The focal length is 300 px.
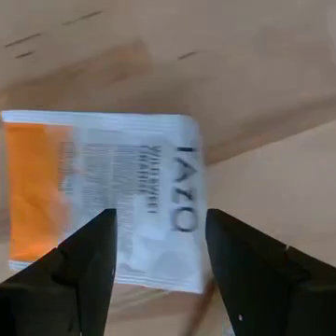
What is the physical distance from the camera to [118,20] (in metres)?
0.120

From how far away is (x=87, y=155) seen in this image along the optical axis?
12.1cm

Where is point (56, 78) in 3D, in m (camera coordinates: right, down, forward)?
(-0.045, -0.036, 0.119)

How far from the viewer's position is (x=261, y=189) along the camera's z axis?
131 millimetres

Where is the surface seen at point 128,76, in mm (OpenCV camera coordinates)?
(-16, -37, 122)

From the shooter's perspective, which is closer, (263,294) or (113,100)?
(263,294)

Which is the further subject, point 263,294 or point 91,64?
point 91,64

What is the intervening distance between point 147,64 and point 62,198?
0.064 m

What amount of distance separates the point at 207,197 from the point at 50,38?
0.091 m

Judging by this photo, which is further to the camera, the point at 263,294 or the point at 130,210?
the point at 130,210

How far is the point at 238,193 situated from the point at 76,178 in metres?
0.067

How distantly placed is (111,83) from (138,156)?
0.103 ft

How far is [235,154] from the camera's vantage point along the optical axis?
0.129m

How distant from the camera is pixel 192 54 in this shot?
0.408 feet

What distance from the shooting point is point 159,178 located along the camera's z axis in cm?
12.4

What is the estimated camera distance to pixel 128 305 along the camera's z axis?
0.128 m

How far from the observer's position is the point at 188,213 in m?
0.126
